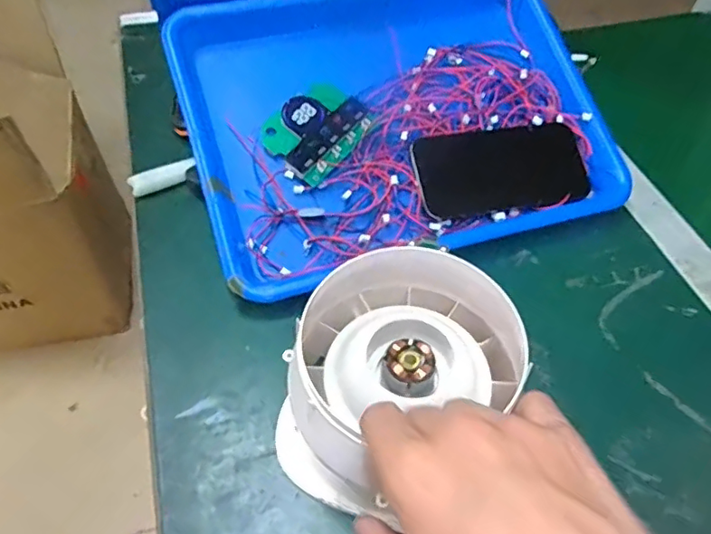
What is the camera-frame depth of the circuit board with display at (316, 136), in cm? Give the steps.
Opposite edges: (287, 170), (358, 99)
True size across the view ≈ 8.0 cm
Size in the image = √((358 - 287)² + (170 - 99)²) = 100 px
Focal length ≈ 570 px
Distance = focal length × true size / size in the image = 570 × 8.0 / 100 = 45.6 cm
